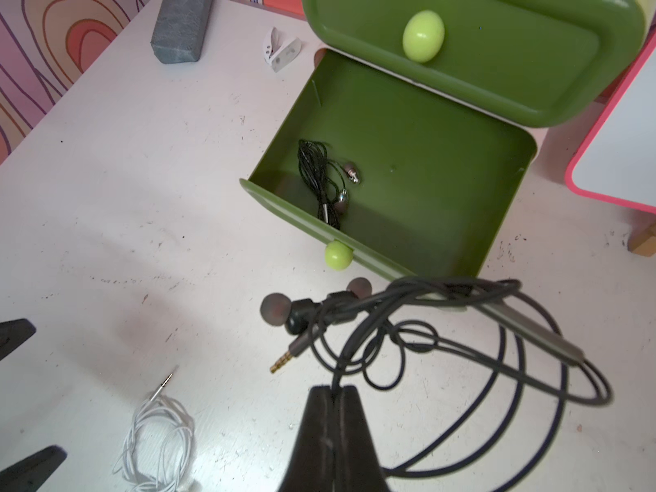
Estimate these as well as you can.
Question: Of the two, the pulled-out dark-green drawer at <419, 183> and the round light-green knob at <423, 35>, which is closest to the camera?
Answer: the round light-green knob

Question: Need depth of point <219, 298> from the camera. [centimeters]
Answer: 32.8 centimeters

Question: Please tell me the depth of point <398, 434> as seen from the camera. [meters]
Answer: 0.264 meters

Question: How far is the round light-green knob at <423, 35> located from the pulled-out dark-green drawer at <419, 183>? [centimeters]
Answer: 12.0 centimeters

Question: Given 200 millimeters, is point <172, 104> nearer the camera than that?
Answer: nope

